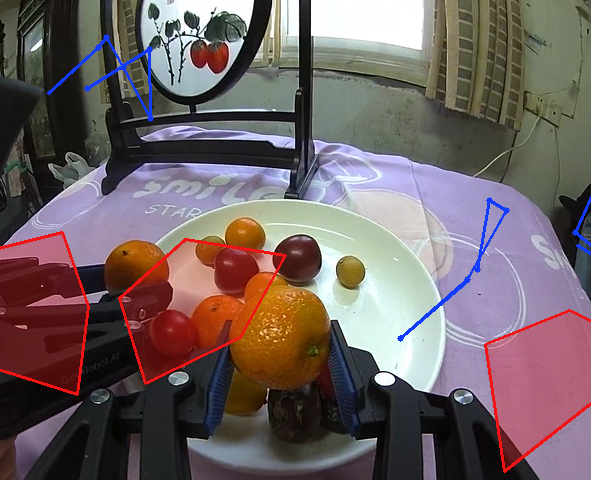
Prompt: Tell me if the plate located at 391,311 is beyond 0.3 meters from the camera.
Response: No

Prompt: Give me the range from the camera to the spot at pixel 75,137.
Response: About 1.047 meters

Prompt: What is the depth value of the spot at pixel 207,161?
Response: About 0.396 meters

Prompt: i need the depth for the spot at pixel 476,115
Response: About 0.584 meters

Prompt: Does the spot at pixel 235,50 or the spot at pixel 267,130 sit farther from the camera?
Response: The spot at pixel 267,130

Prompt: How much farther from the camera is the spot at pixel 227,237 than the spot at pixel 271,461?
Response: About 0.145 meters

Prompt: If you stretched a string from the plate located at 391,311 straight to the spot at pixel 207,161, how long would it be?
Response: About 0.338 meters

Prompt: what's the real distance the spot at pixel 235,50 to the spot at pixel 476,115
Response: About 0.677 meters

